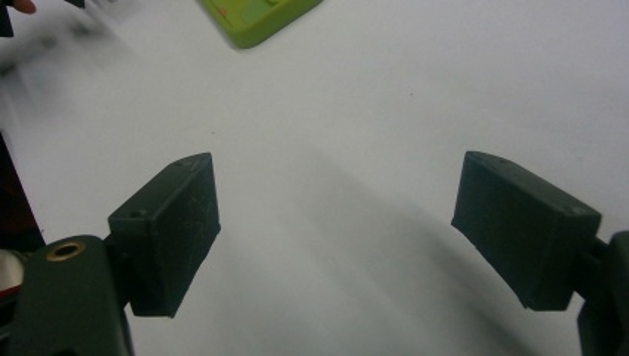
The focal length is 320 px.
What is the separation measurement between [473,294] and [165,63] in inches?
9.58

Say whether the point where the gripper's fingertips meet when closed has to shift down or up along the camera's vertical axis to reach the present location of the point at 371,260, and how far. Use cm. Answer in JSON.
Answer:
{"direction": "down", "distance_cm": 2.3}

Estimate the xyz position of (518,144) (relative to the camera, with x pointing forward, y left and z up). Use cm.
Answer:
(12.5, -8.0, 1.3)

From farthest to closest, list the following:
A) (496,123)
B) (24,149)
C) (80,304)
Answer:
(24,149), (496,123), (80,304)

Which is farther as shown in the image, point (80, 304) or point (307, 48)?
point (307, 48)

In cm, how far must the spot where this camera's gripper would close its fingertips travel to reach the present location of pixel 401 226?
3.0

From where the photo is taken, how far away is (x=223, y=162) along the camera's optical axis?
0.17m

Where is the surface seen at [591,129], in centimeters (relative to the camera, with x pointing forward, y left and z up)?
(11.9, -10.3, 1.8)

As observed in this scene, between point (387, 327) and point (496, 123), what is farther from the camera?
point (496, 123)

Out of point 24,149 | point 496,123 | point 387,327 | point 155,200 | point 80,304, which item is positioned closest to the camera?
point 80,304

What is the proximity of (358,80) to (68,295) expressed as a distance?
14.9 centimetres

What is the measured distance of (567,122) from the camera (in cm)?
12.3

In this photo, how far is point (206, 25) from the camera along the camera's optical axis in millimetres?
243

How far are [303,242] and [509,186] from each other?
0.271ft

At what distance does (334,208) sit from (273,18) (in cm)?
13.6

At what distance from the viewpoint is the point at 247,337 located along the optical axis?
0.12m

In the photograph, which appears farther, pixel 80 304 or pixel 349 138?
pixel 349 138

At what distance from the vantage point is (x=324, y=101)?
6.67 inches

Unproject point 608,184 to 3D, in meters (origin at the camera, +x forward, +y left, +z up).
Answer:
(0.108, -0.100, -0.002)

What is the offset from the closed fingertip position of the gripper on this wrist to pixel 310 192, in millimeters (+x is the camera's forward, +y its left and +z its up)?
(34, 10, 2)

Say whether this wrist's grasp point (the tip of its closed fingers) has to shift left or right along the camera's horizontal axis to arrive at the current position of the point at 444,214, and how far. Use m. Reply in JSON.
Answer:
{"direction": "right", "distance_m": 0.041}

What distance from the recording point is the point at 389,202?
5.17 inches

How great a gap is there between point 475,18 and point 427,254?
125 millimetres

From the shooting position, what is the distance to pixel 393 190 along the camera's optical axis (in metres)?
0.13

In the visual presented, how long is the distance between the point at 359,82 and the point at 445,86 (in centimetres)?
4.2

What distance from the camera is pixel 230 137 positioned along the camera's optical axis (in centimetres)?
17.9

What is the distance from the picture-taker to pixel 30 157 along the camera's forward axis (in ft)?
0.76
